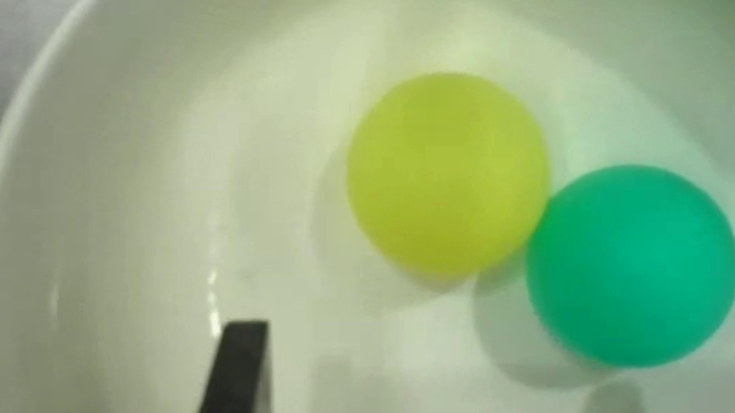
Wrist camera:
Q: To head to the green ball at (633,267), should the yellow ball at (448,174) move down or up in the image?
A: Down
Q: Is the width of the yellow ball at (448,174) under 0.017 meters? True or false?
A: False
Q: Moving the yellow ball at (448,174) toward the green ball at (633,267): is that a move to the left or to the right in this view?
A: Right
